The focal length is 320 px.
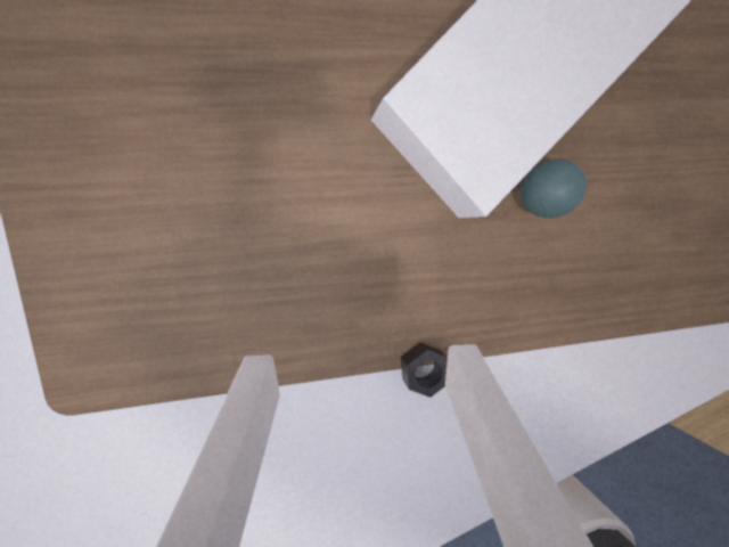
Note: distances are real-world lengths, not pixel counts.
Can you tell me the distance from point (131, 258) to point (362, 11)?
21.4 cm

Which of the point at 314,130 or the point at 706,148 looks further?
the point at 706,148

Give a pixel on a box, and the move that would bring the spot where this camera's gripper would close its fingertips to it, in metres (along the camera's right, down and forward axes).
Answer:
(510, 89), offset (0.087, -0.147, 0.060)

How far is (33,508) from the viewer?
0.704 feet

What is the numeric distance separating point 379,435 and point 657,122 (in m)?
0.328

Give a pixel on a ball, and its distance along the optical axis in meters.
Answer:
[553, 188], 0.205 meters

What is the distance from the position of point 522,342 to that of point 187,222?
26.2cm

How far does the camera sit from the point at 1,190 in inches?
7.31

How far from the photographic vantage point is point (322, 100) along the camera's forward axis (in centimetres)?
20.8

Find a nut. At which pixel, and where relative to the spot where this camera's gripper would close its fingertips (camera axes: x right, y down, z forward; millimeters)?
(429, 380), offset (50, 42, 113)

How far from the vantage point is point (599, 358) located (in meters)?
0.276

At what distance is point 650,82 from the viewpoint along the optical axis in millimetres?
245

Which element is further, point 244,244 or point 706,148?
point 706,148

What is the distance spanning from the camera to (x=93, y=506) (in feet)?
0.726

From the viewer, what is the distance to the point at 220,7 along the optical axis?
191 millimetres

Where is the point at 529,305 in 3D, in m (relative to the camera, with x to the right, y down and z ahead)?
(0.131, 0.026, 0.255)

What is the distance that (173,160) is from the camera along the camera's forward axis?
0.650 ft

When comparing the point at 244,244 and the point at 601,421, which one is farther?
the point at 601,421

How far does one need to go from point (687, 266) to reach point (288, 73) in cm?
35.5

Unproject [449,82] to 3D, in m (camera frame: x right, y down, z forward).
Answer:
(0.048, -0.108, 0.182)
